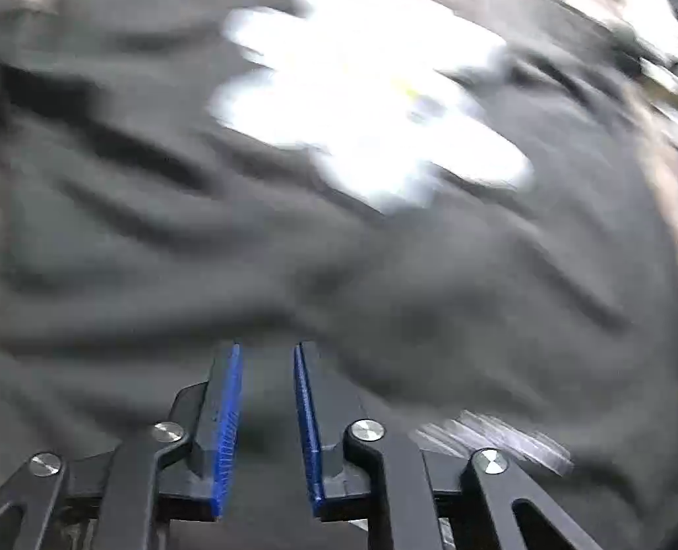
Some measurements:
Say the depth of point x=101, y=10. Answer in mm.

259 mm.

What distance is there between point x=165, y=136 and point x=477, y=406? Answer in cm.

25.9 cm.

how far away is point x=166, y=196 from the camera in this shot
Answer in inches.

8.8 in.

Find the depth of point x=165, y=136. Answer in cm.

23.5 cm.

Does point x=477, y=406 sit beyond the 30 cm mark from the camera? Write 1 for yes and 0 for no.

0

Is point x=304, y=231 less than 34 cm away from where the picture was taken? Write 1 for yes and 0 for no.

1

